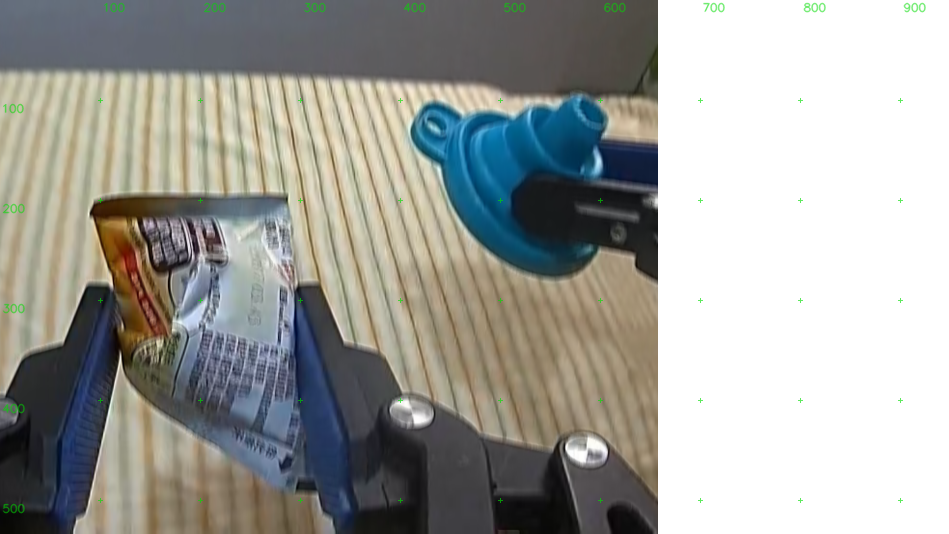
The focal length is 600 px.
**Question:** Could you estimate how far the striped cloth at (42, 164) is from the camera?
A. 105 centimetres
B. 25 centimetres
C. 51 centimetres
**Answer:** B

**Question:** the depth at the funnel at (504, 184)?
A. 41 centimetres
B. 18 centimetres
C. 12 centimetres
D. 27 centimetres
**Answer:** B

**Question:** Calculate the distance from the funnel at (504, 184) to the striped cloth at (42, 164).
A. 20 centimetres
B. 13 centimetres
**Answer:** A

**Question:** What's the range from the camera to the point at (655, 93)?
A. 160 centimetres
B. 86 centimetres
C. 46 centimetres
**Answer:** B

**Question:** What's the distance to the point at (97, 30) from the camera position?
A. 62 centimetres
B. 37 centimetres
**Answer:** A

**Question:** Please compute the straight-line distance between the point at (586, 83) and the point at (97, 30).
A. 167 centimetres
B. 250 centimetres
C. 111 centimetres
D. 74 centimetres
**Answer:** D

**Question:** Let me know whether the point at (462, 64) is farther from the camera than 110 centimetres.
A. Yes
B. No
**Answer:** B

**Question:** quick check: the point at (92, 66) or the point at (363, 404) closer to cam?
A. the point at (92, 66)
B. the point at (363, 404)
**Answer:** B

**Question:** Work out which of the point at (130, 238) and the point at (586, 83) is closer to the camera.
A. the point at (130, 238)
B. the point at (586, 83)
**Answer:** A

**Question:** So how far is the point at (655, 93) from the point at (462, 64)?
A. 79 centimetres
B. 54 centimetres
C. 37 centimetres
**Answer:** C

